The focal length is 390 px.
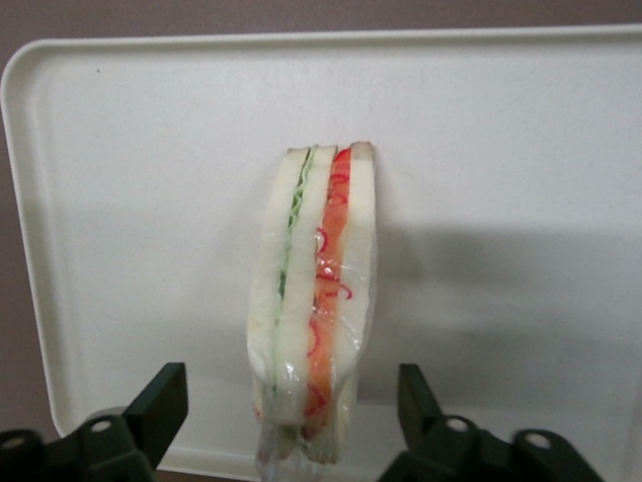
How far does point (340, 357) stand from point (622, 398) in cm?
18.6

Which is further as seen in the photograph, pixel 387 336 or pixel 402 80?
pixel 387 336

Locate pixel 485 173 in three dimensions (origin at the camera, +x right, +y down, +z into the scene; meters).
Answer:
(0.085, -0.035, 0.202)

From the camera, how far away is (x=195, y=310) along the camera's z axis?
9.53 inches

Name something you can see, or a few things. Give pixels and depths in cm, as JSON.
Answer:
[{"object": "tray", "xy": [525, 160], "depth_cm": 19.9}]

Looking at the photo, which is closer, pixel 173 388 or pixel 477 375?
pixel 173 388

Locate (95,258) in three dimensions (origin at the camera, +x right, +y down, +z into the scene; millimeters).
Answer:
(-141, 11, 245)

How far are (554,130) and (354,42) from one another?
0.109 m

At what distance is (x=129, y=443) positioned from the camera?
0.099 m

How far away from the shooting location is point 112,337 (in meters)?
0.255

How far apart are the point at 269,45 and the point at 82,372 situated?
0.241 meters

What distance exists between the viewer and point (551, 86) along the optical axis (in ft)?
0.624

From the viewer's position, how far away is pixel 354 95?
0.204 m

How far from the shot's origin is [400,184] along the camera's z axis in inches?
8.26

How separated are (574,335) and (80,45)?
316 mm

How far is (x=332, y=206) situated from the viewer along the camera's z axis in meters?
0.162

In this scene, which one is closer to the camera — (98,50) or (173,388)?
(173,388)

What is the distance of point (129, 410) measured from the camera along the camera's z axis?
0.378 feet
